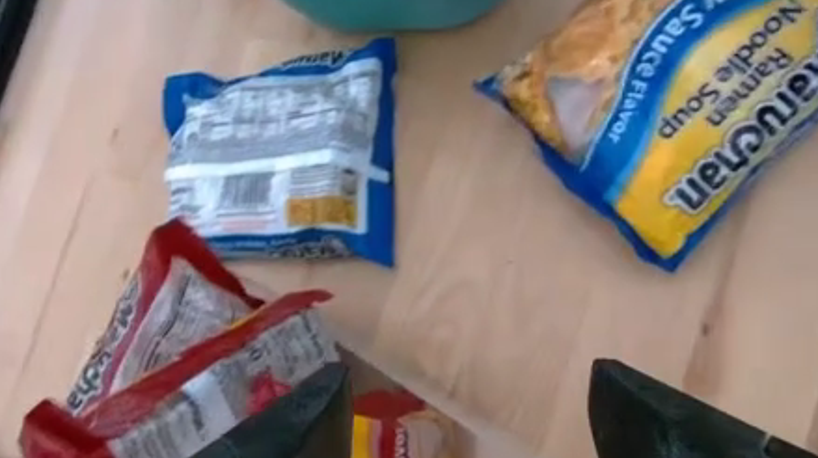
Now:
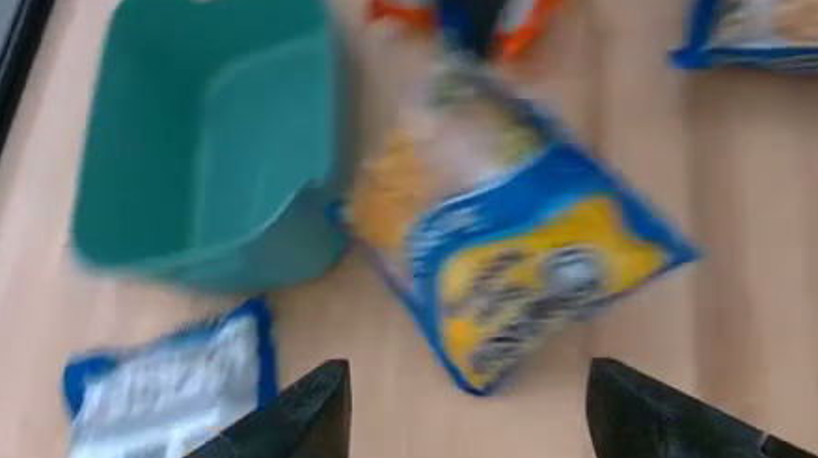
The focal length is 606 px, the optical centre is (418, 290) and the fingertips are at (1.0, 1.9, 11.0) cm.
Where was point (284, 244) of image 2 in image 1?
out of view
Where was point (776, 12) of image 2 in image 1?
out of view
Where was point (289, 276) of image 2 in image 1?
[432, 16]
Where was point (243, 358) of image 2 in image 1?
[365, 100]
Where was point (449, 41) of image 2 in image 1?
out of view
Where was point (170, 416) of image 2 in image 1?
[280, 145]
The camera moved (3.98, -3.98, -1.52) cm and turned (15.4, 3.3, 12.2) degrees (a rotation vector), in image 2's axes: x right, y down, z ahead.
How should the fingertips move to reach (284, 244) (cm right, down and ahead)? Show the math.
Match in image 1: out of view, so can't triangulate
Depth by eye ≈ 29.5 cm
Right of the camera = (x - centre x) * depth / focal length = (284 - 418) * 29.5 / 606 = -6.5 cm
Down from the camera = (y - centre y) * depth / focal length = (244 - 290) * 29.5 / 606 = -2.2 cm
From the fingertips = (right, down, depth) - fingertips = (-6.5, -2.2, 29.5) - (1.0, 1.9, 11.0) = (-7.5, -4.1, 18.5) cm
Would the fingertips close on that exact spot? no
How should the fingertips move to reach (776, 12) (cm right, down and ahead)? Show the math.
Match in image 1: out of view, so can't triangulate
Depth by eye ≈ 25.6 cm
Right of the camera ≈ 15.3 cm
Down from the camera ≈ -12.0 cm
From the fingertips = (right, down, depth) - fingertips = (15.3, -12.0, 25.6) - (1.0, 1.9, 11.0) = (14.3, -13.9, 14.6) cm
Would the fingertips close on that exact spot? no
